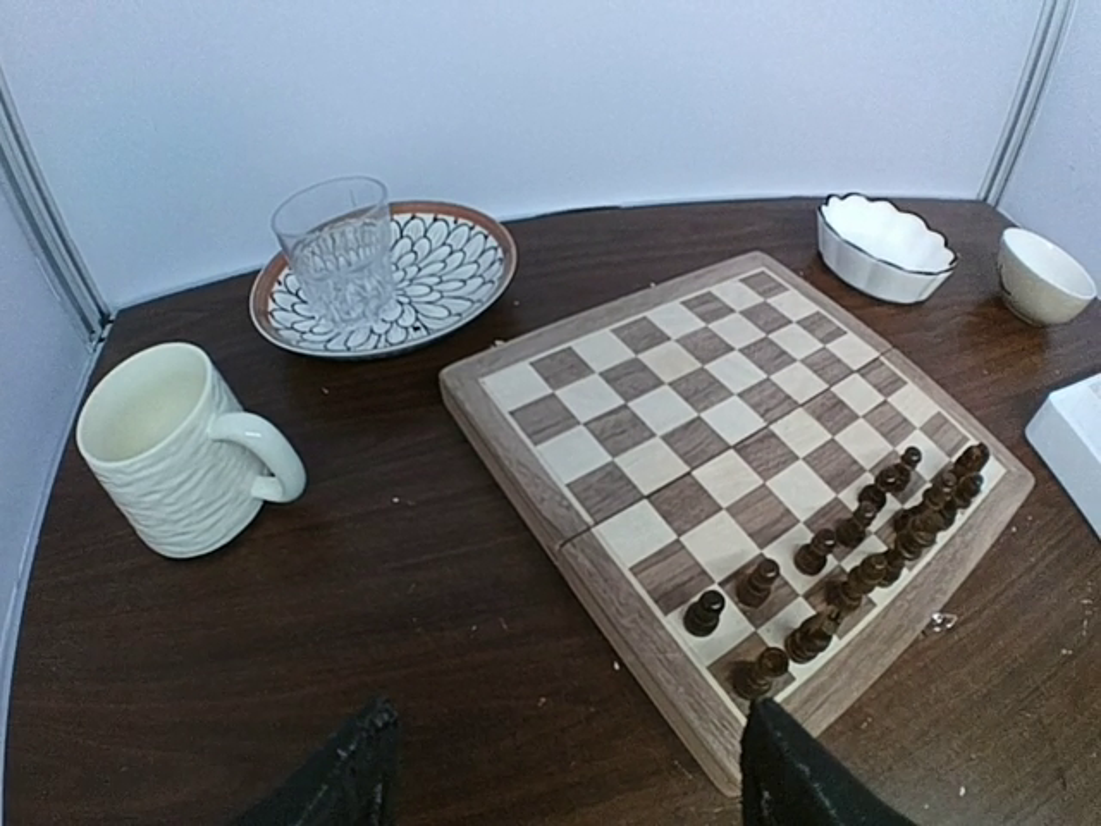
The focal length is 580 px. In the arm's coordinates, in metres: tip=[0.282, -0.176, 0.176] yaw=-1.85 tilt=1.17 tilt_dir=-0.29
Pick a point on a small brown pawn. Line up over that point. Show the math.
Small brown pawn: at (754, 589)
Spot straight below the gripper: (563, 810)
Gap right in the picture ≈ 0.085 m
Gap up in the picture ≈ 0.090 m
Picture right, in the arm's axes = (cos(yaw), sin(yaw)) = (cos(-1.85), sin(-1.85)) = (-0.276, -0.961)
Picture up, in the arm's axes = (-sin(yaw), cos(yaw)) = (0.961, -0.276)
Move = gap right · picture right + gap up · picture up = 0.085 · (-0.276, -0.961) + 0.090 · (0.961, -0.276) = (0.063, -0.107) m
Target = tip + move = (0.282, -0.176) + (0.063, -0.107) = (0.345, -0.283) m
Distance to move = √(0.063² + (-0.107)²) = 0.124 m
Lined up to begin with (within 0.02 m)? 0.124 ≥ 0.02, so no
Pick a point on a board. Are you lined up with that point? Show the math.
Board: at (682, 429)
Spot straight below the gripper: (563, 810)
Gap right in the picture ≈ 0.065 m
Gap up in the picture ≈ 0.194 m
Picture right, in the arm's axes = (cos(yaw), sin(yaw)) = (cos(-1.85), sin(-1.85)) = (-0.276, -0.961)
Picture up, in the arm's axes = (-sin(yaw), cos(yaw)) = (0.961, -0.276)
Move = gap right · picture right + gap up · picture up = 0.065 · (-0.276, -0.961) + 0.194 · (0.961, -0.276) = (0.168, -0.116) m
Target = tip + move = (0.282, -0.176) + (0.168, -0.116) = (0.450, -0.292) m
Distance to move = √(0.168² + (-0.116)²) = 0.204 m
Lined up (within 0.02 m)? 0.204 ≥ 0.02, so no
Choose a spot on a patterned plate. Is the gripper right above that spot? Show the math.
Patterned plate: at (453, 257)
Spot straight below the gripper: (563, 810)
Gap right in the picture ≈ -0.094 m
Gap up in the picture ≈ 0.391 m
Picture right, in the arm's axes = (cos(yaw), sin(yaw)) = (cos(-1.85), sin(-1.85)) = (-0.276, -0.961)
Picture up, in the arm's axes = (-sin(yaw), cos(yaw)) = (0.961, -0.276)
Move = gap right · picture right + gap up · picture up = -0.094 · (-0.276, -0.961) + 0.391 · (0.961, -0.276) = (0.402, -0.018) m
Target = tip + move = (0.282, -0.176) + (0.402, -0.018) = (0.684, -0.194) m
Distance to move = √(0.402² + (-0.018)²) = 0.402 m
Lined up (within 0.02 m)? 0.402 ≥ 0.02, so no
